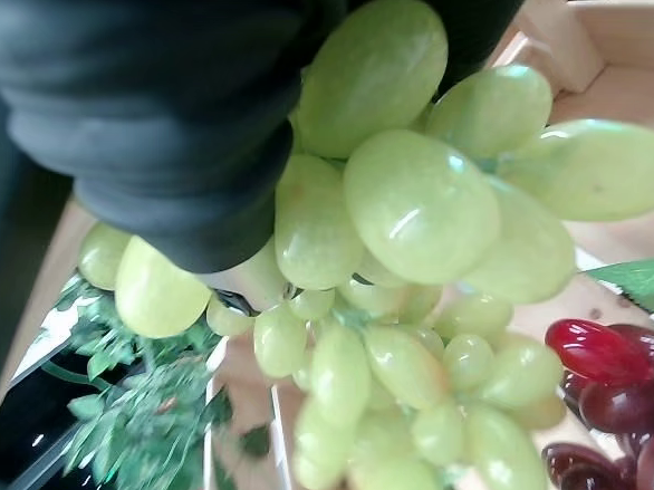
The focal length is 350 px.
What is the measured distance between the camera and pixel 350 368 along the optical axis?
11.5cm

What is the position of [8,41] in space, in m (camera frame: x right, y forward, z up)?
(-0.037, 0.040, 0.024)

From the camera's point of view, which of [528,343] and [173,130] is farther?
[528,343]

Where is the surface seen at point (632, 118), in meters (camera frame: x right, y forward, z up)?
(0.242, 0.287, 0.100)

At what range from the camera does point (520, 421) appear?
0.119 meters

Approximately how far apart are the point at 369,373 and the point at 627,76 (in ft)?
1.158

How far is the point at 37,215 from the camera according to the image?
0.068 m

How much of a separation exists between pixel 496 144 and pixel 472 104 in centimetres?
1.2

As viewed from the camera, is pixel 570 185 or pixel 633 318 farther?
pixel 633 318

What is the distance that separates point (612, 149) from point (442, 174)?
0.049 meters

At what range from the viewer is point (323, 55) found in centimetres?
7.6

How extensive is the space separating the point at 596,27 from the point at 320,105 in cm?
33.7

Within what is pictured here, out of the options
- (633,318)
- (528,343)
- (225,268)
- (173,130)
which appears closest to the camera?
(173,130)

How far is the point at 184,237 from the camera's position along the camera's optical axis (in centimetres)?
6.4

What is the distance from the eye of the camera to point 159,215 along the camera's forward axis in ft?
0.194

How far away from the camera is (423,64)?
0.238 feet

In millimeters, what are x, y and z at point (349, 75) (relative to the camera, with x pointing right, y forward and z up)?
(5, 75, 36)

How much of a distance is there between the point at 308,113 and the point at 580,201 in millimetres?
68

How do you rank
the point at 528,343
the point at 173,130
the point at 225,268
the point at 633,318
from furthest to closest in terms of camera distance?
the point at 633,318 > the point at 528,343 > the point at 225,268 > the point at 173,130

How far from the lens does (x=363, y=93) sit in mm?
76

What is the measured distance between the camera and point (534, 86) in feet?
0.276

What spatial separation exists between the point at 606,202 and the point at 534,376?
0.204 ft

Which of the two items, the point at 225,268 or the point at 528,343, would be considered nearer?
the point at 225,268
